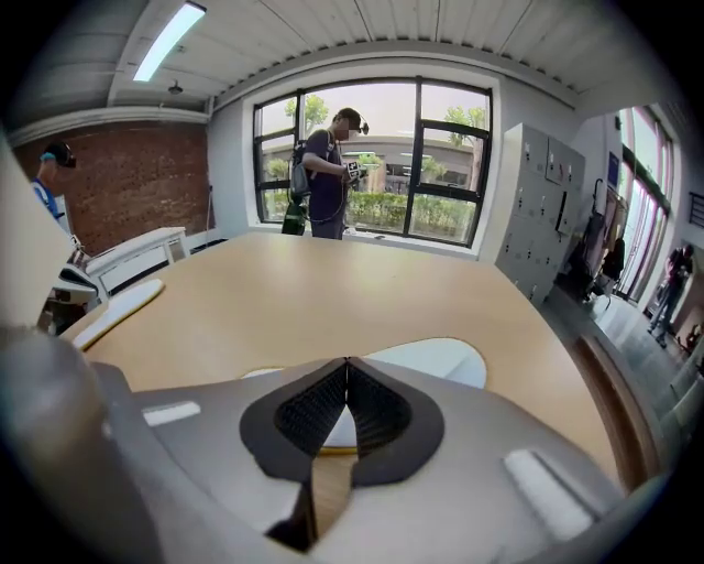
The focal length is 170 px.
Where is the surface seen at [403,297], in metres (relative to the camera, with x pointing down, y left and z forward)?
(0.036, -0.088, 0.265)

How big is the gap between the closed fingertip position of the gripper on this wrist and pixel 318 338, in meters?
0.088

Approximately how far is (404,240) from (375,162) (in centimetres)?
111.5

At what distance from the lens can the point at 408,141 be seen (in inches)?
65.78

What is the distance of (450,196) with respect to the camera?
1793 millimetres

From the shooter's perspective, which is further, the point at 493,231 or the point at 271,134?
the point at 271,134

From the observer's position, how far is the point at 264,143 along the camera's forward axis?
6.862 feet

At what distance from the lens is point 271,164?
224.3 cm

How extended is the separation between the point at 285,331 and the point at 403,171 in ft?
7.637

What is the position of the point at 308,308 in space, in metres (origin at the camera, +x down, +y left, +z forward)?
(0.047, 0.061, 0.233)

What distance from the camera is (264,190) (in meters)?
2.475

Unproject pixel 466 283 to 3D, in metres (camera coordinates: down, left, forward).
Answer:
(0.015, -0.250, 0.311)

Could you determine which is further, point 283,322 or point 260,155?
point 260,155

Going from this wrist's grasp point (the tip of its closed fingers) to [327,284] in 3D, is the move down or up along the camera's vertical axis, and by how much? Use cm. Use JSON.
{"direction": "up", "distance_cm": 3.8}

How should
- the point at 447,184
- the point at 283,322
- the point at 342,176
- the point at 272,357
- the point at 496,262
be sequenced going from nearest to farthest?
the point at 272,357 < the point at 283,322 < the point at 342,176 < the point at 496,262 < the point at 447,184

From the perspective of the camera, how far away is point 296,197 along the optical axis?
1.140 meters

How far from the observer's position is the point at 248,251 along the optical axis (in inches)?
17.40

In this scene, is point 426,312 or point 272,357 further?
point 426,312

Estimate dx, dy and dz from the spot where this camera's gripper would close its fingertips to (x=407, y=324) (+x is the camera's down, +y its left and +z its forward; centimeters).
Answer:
(1.2, -8.4, 10.4)

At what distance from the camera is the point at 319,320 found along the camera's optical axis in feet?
0.704

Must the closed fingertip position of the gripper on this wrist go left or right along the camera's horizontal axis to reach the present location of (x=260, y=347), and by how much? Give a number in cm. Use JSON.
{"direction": "left", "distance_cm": 9.6}

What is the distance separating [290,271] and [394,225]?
84.36 inches

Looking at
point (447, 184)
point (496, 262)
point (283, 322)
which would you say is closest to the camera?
point (283, 322)

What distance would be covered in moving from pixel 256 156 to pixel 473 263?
10.641 ft

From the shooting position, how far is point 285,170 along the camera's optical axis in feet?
7.344

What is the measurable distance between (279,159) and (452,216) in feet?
8.878

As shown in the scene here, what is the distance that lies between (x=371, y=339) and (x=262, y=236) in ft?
1.964
